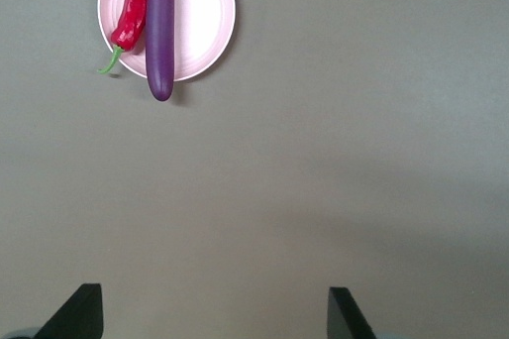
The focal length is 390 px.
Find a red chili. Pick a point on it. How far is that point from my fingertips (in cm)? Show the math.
Where the fingertips would meet: pixel (215, 309), depth ≈ 16.4 cm
Red chili: pixel (125, 36), depth ≈ 53.9 cm
Forward = object depth − fingertip depth = 53.9 − 16.4 = 37.5 cm
Right of the fingertips ≈ -15.1 cm
Down from the fingertips ≈ -24.2 cm
Straight-line distance = √(forward² + right² + down²) = √(37.5² + (-15.1)² + (-24.2)²) = 47.1 cm
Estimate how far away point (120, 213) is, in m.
0.627
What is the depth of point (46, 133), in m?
0.609
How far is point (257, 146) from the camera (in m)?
0.597
